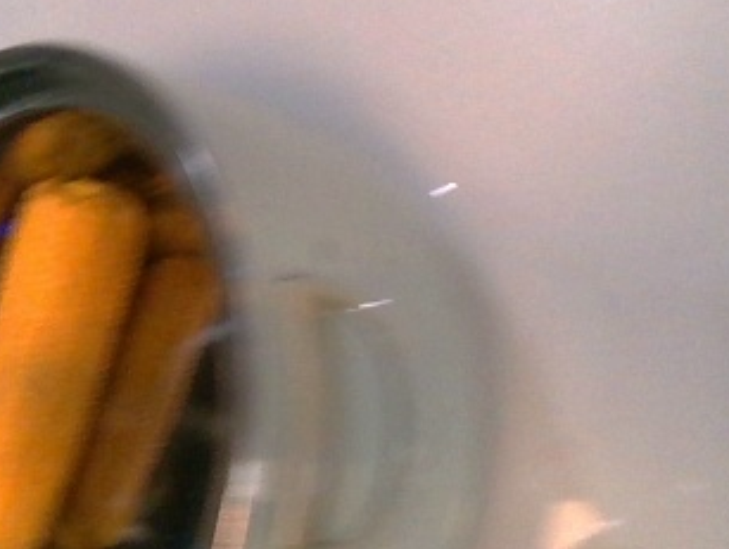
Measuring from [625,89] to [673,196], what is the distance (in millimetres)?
44

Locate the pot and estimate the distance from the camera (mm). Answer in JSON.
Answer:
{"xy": [338, 405], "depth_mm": 249}

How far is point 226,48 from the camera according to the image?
1.492 ft

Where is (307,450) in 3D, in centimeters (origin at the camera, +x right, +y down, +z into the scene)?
(-1.4, 4.3, 23.3)

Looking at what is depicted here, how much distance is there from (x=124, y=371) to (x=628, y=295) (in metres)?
0.179

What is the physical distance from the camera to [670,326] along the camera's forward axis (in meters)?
0.323

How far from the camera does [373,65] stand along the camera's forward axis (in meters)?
0.408

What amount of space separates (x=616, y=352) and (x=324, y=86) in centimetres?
17.4

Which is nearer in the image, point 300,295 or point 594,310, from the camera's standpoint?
point 300,295

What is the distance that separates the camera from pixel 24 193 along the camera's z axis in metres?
0.345

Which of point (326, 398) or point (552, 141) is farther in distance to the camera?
point (552, 141)

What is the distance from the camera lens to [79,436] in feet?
1.084

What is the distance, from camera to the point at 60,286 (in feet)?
1.061

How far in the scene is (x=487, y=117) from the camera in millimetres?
375

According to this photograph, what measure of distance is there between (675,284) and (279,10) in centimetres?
22.4

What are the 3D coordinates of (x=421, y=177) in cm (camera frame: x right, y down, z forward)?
(2.2, -3.9, 38.5)

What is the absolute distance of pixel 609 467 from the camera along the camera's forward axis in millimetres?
322
